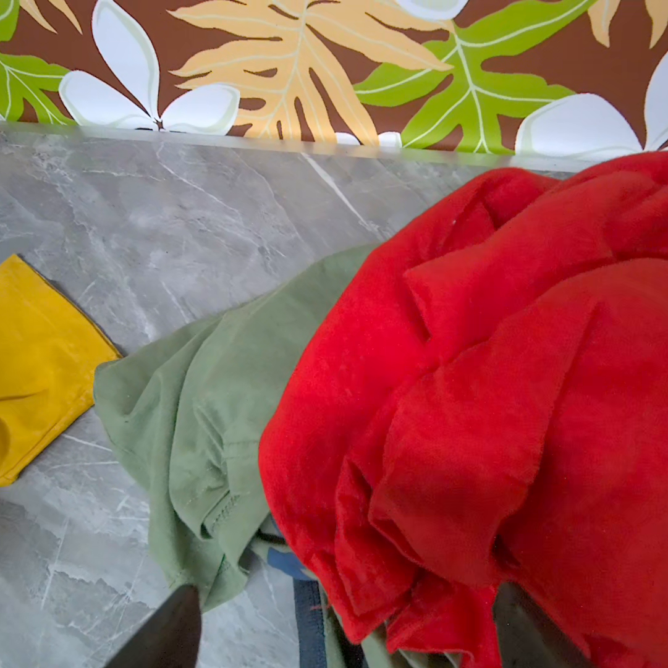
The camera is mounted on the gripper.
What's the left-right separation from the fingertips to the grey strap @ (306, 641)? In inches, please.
0.7 inches to the left.
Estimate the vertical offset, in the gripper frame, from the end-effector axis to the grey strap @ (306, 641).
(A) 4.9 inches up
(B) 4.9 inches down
(B) 4.9 inches down
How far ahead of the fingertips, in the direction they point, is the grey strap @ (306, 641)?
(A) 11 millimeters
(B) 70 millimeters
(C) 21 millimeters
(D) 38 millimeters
(B) 70 millimeters
